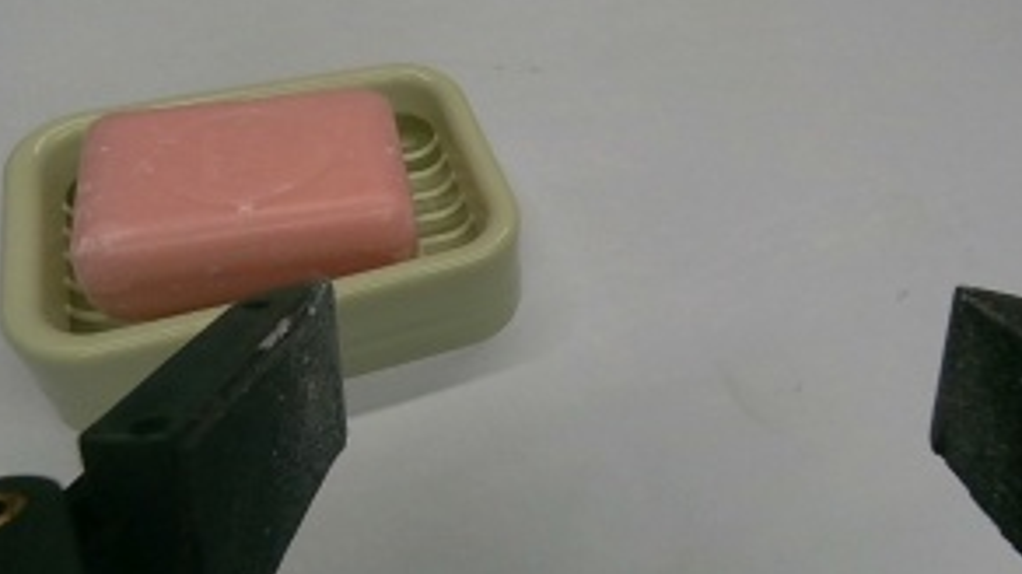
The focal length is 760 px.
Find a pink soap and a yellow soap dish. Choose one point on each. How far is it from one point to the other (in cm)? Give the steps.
Pink soap: at (239, 197), depth ≈ 17.8 cm
Yellow soap dish: at (425, 306), depth ≈ 19.2 cm
Difference in the image plane ≈ 4.8 cm
Depth difference = 19.2 - 17.8 = 1.4 cm
Straight-line distance = √(difference in the image plane² + depth difference²) = √(4.8² + 1.4²) = 5.0 cm
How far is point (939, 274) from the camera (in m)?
0.248
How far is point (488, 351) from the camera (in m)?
0.211
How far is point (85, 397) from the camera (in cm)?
17.2
